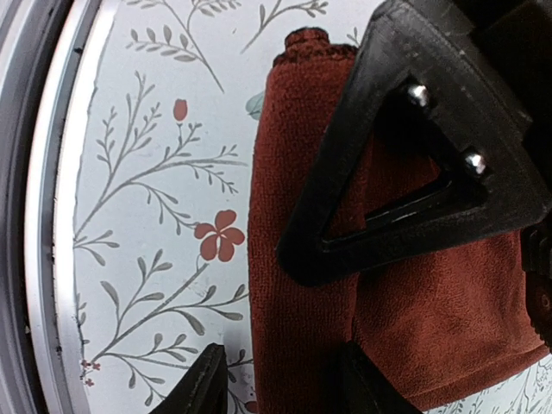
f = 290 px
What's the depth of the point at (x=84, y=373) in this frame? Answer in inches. 3.6
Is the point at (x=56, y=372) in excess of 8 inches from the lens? No.
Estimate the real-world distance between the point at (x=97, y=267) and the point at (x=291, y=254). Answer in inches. 2.9
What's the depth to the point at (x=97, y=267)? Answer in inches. 3.7
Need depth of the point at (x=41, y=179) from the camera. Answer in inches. 4.1
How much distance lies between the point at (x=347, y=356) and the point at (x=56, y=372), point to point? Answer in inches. 5.4
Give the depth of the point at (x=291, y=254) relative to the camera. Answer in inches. 3.4
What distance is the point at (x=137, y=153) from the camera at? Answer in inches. 3.8
